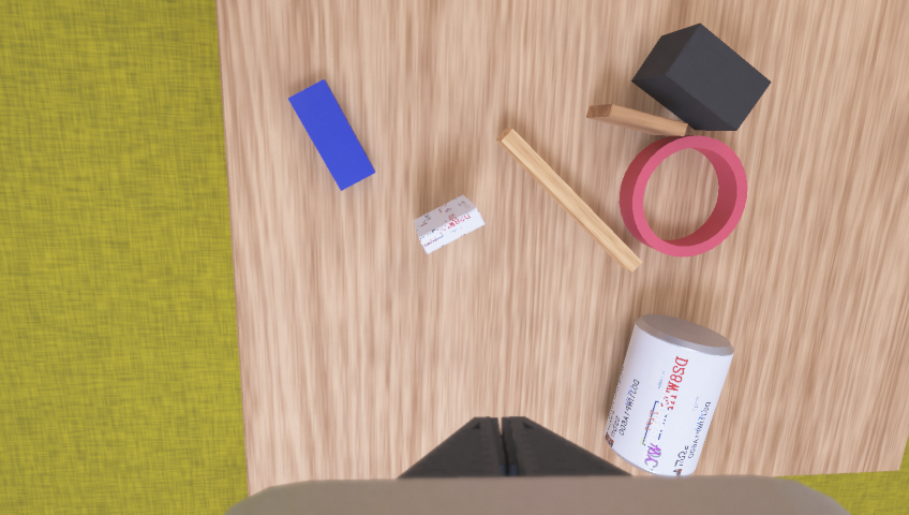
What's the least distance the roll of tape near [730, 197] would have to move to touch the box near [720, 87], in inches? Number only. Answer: 0.2
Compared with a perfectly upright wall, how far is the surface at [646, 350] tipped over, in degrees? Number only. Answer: 20
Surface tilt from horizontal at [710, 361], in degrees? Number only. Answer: 2
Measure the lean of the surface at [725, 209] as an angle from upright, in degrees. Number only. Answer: 0
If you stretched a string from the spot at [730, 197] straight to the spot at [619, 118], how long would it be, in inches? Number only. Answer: 5.0
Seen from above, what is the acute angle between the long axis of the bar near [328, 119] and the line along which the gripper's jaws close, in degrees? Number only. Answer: 64
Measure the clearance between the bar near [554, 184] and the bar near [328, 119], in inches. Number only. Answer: 3.7
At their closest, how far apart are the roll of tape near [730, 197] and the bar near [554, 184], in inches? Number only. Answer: 0.5
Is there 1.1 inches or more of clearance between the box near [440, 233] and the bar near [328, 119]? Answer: yes
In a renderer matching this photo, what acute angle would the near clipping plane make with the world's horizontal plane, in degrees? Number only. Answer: 15
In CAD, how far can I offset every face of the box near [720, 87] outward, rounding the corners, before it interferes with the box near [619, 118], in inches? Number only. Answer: 0.5
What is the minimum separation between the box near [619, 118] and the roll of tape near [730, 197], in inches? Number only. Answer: 0.2
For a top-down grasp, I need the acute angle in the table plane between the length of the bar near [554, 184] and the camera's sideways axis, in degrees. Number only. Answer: 44
